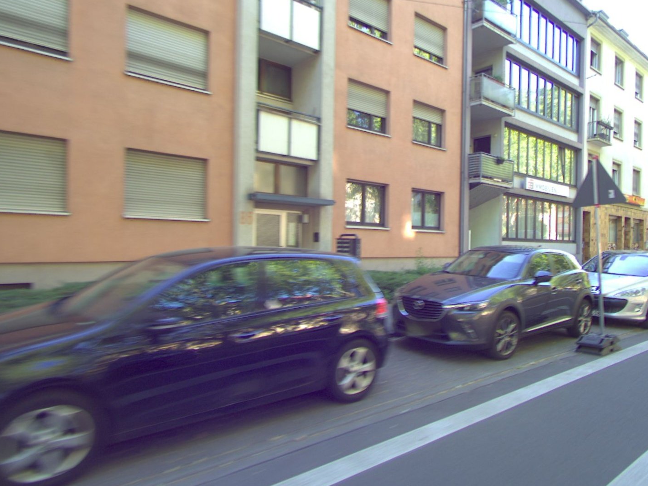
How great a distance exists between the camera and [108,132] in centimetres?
939

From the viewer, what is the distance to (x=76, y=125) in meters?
9.04

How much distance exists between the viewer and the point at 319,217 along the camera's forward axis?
12444 mm

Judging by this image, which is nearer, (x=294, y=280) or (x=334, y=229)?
(x=294, y=280)

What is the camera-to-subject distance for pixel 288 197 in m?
11.2

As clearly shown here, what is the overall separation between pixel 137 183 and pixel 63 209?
58.6 inches

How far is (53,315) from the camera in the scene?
134 inches

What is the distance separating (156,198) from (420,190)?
30.2 ft

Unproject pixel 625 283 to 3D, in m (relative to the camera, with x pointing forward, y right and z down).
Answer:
(8.76, 6.04, 0.79)

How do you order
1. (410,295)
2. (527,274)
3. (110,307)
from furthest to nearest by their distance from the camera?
(527,274)
(410,295)
(110,307)

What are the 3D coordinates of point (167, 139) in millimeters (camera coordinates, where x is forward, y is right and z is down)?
(10094, -3410, -2184)

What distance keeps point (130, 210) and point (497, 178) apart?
13.0m

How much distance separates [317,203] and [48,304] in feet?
29.3

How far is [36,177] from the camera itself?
880 centimetres

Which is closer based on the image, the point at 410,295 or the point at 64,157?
the point at 410,295

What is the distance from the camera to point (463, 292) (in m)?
6.00

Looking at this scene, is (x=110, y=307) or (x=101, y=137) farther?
(x=101, y=137)

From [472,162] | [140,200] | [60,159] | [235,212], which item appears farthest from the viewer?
[472,162]

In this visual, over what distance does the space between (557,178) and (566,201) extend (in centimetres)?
139

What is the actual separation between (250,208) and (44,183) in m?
4.17

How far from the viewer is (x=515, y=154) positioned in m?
19.7

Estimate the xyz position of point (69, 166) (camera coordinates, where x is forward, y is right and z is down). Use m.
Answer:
(8.96, -4.89, -1.41)

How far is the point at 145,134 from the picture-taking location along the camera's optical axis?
32.2 feet
